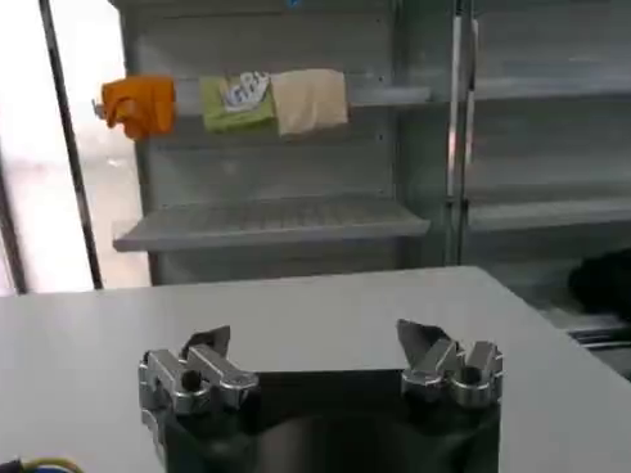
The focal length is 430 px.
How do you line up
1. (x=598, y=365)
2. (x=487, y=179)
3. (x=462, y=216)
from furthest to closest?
(x=487, y=179) → (x=462, y=216) → (x=598, y=365)

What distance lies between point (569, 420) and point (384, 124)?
1294 millimetres

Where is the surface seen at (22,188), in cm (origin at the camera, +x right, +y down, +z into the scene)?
(-123.5, -20.3, 175.5)

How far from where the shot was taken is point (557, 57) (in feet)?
5.006

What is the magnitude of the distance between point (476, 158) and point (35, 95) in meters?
1.724

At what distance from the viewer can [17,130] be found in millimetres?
1696

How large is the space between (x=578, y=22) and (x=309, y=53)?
95.0 centimetres

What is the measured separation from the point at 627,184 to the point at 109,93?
1771mm

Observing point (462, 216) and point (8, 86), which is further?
point (8, 86)

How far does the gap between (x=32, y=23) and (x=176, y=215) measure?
3.181 feet

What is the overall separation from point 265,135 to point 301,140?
128 millimetres

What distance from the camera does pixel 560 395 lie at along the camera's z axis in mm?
379

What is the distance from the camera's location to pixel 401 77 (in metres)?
1.465

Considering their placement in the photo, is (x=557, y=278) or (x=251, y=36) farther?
(x=557, y=278)

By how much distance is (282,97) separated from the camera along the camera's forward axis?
3.672 ft

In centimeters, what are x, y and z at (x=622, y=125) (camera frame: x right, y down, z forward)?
(112.7, -40.7, 157.7)

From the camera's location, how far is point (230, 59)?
4.821 feet

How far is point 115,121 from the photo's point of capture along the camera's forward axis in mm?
1112

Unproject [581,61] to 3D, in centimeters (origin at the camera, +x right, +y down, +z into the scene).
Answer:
(94.9, -62.5, 153.5)

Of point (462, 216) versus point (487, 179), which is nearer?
point (462, 216)

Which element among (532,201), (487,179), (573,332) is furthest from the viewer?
(487,179)

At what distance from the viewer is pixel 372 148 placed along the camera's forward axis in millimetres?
1540

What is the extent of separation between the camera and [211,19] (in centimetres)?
143.1
